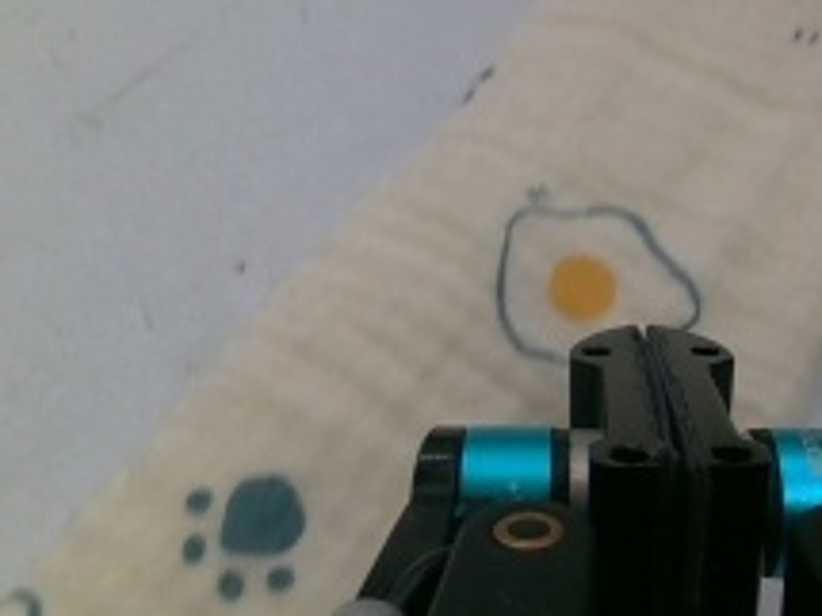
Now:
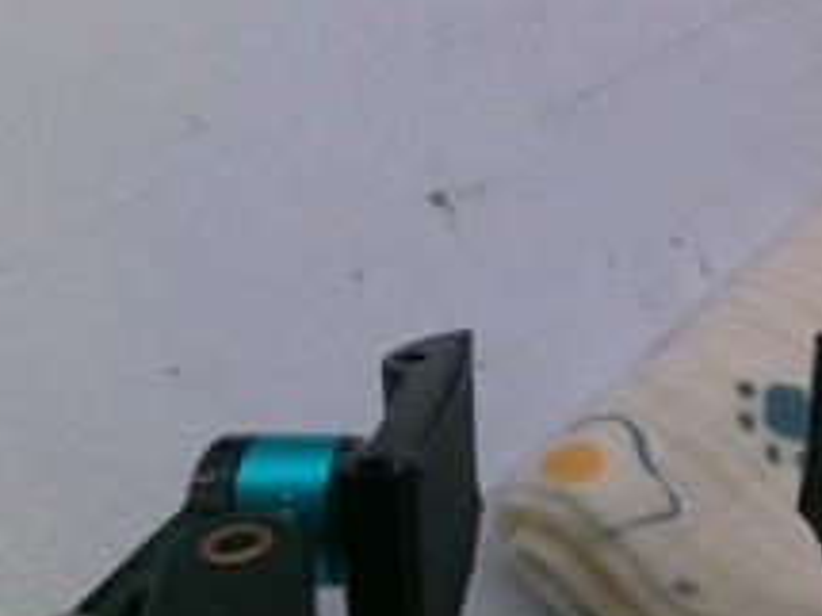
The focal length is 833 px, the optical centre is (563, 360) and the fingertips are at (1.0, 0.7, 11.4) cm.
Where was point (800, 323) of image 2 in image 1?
[296, 377]
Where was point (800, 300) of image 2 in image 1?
[301, 343]
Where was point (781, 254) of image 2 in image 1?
[293, 277]
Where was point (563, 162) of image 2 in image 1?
[95, 188]
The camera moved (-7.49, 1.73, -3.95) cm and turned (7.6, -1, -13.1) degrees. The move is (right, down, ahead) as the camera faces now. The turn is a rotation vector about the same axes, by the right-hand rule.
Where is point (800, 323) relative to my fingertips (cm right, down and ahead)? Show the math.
Match in image 1: (296, 377)
Lens distortion: small
With the camera's turn undone = (296, 377) rotated by (-7.6, 1, 13.1) degrees = (301, 427)
Disparity in x = 301 - 800 = -499 px
Pixels from centre = 301 - 563 = -262 px
Depth = (focal length * move right - pixels from centre * move ahead) / disparity = (833 * (-7.49) - (-262) * (-3.95)) / (-499) = (-6239.17 - 1034.9) / (-499) = -7274.07 / (-499) = 14.6 cm
Right of the camera = (x - centre x) * depth / focal length = (800 - 563) * 14.6 / 833 = 4.2 cm
Down from the camera = (y - centre y) * depth / focal length = (323 - 360) * 14.6 / 833 = -0.6 cm
From the fingertips = (right, down, depth) - fingertips = (4.2, -0.6, 14.6) - (1.0, 0.7, 11.4) = (3.2, -1.3, 3.2) cm
Between the fingers? no
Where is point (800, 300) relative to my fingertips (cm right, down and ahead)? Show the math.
Match in image 1: (301, 343)
Lens distortion: small
With the camera's turn undone = (301, 343) rotated by (-7.6, 1, 13.1) degrees = (314, 395)
Disparity in x = 314 - 800 = -486 px
Pixels from centre = 314 - 563 = -249 px
Depth = (focal length * move right - pixels from centre * move ahead) / disparity = (833 * (-7.49) - (-249) * (-3.95)) / (-486) = (-6239.17 - 983.55) / (-486) = -7222.72 / (-486) = 14.9 cm
Right of the camera = (x - centre x) * depth / focal length = (800 - 563) * 14.9 / 833 = 4.2 cm
Down from the camera = (y - centre y) * depth / focal length = (300 - 360) * 14.9 / 833 = -1.1 cm
From the fingertips = (right, down, depth) - fingertips = (4.2, -1.1, 14.9) - (1.0, 0.7, 11.4) = (3.2, -1.8, 3.5) cm
Between the fingers? no
